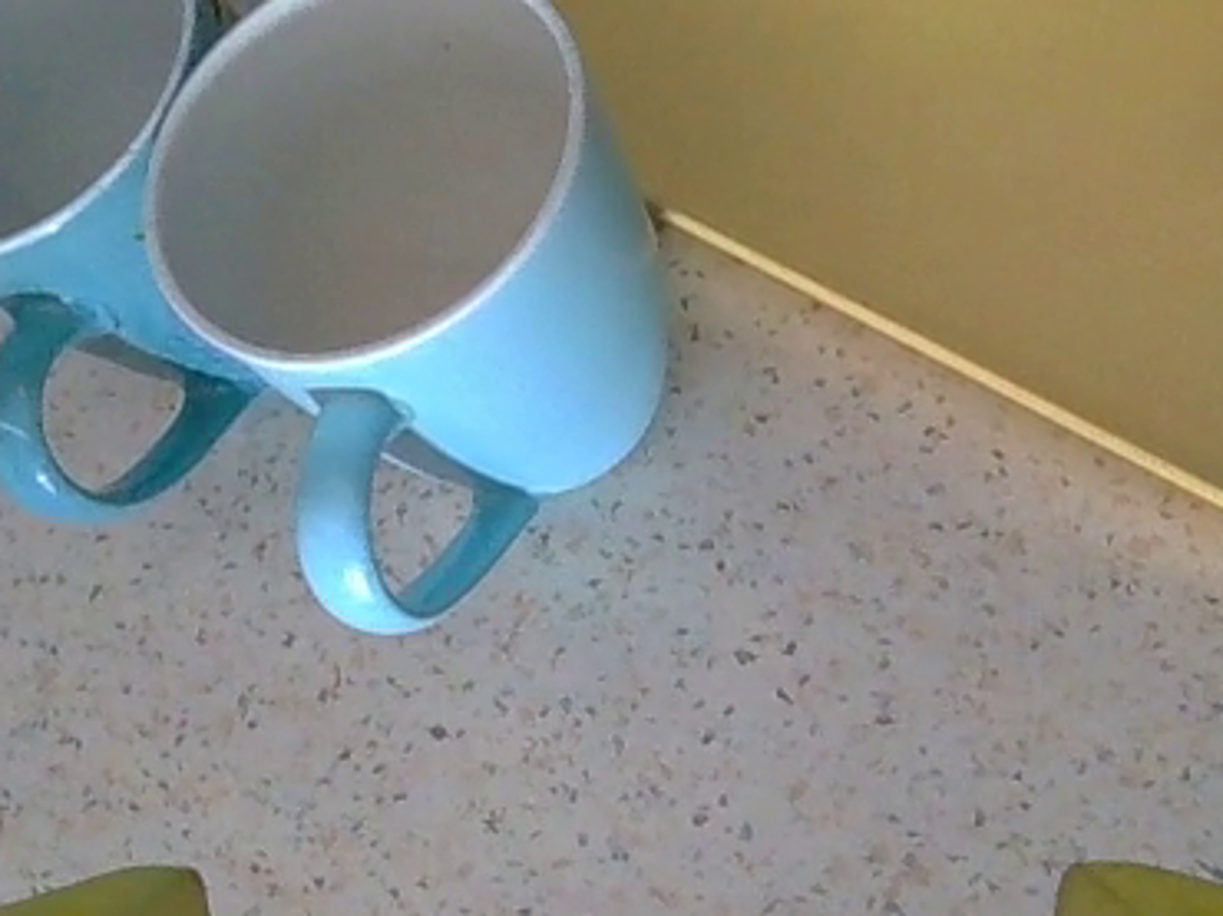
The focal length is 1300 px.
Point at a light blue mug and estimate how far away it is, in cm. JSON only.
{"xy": [401, 229], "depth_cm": 28.4}
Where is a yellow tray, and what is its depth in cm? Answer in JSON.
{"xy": [1013, 153], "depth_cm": 29.7}
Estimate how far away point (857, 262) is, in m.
0.30
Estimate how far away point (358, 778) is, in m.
0.29
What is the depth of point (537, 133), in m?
0.26
